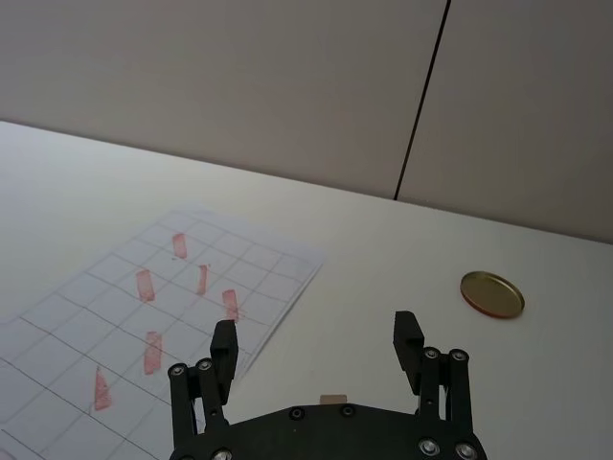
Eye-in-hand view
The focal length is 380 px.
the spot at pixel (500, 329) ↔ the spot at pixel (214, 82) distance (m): 0.483
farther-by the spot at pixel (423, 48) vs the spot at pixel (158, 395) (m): 0.166
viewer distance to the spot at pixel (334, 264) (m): 0.442
